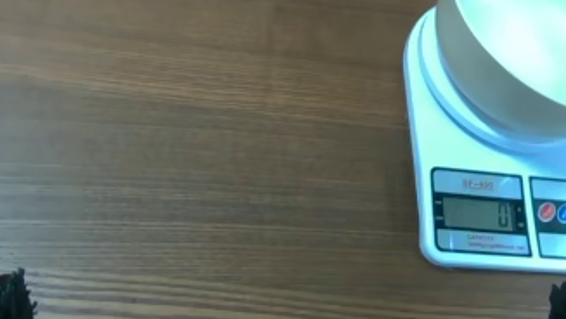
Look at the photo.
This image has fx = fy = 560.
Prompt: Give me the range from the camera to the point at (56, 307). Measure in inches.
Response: 12.4 inches

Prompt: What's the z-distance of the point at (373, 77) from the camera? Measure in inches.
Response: 16.7 inches

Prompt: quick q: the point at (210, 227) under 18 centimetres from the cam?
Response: no

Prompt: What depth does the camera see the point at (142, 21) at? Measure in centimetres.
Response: 40.9 centimetres

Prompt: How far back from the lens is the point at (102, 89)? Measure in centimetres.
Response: 37.9 centimetres

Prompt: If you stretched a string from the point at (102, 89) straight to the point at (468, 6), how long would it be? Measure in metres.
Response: 0.268 metres

